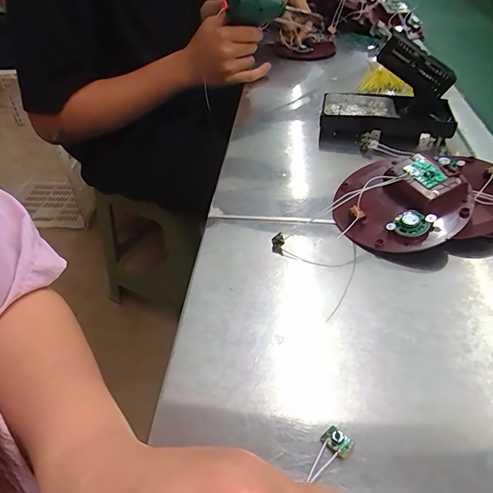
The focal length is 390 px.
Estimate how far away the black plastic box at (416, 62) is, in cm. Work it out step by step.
Endpoints: (384, 44), (447, 90)
Actual span ≈ 9.6 cm
Apparent span = √((447 - 384)² + (90 - 44)²) = 78 px
Distance from the camera = focal length · actual span / apparent span = 390 · 9.6 / 78 = 48.0 cm
